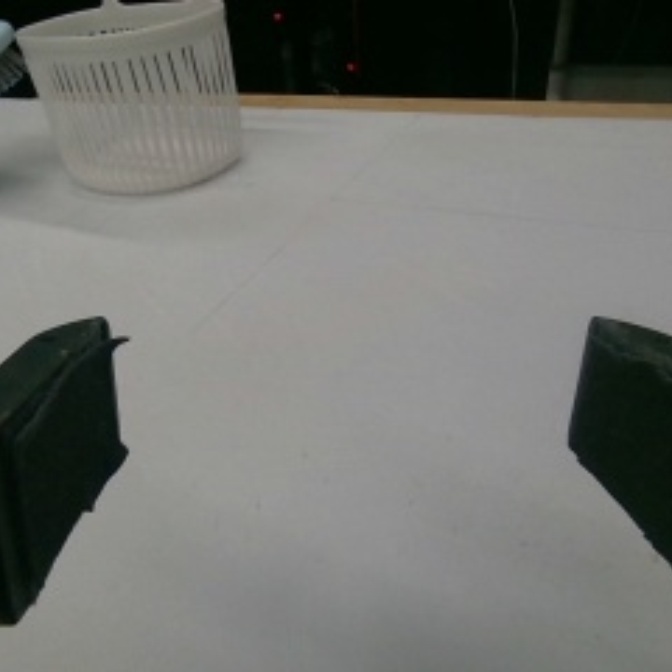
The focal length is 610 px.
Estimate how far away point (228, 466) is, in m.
0.193
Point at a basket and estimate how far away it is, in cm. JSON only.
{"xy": [130, 63], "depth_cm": 32.8}
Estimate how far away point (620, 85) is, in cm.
149.0
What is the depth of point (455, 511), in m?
0.170
